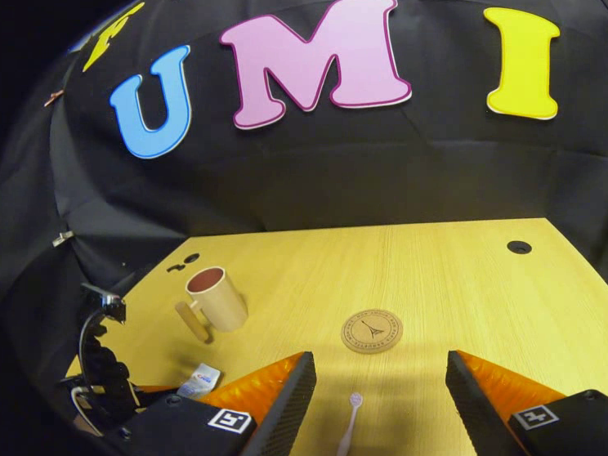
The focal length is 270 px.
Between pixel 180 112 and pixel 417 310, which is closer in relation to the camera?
pixel 417 310

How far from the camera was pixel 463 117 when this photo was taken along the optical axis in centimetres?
39.8

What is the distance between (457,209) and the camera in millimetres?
526

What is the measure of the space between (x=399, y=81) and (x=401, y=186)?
259 mm

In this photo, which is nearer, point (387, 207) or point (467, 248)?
point (467, 248)

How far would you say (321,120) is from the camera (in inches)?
19.15

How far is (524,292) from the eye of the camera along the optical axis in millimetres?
298

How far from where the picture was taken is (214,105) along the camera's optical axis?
1.691ft

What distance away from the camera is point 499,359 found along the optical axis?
0.220 metres

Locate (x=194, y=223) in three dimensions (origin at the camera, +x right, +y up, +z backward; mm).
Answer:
(-352, 20, -788)

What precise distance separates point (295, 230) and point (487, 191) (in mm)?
491

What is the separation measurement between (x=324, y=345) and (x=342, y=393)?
0.093 metres

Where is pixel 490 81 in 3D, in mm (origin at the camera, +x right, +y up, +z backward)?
(325, 334, -330)

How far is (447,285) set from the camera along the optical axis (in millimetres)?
380

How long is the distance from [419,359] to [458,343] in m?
0.060

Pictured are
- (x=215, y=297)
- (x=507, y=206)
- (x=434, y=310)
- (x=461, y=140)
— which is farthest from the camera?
(x=507, y=206)

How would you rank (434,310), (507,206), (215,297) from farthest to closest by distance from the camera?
(507,206) > (215,297) > (434,310)

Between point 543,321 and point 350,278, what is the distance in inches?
13.78

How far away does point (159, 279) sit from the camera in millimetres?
665

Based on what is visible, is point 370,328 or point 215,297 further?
point 215,297

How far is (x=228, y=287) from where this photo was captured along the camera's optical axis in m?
0.410

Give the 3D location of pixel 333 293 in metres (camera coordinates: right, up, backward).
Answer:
(0.048, -0.132, -0.450)

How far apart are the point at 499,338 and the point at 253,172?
2.004ft
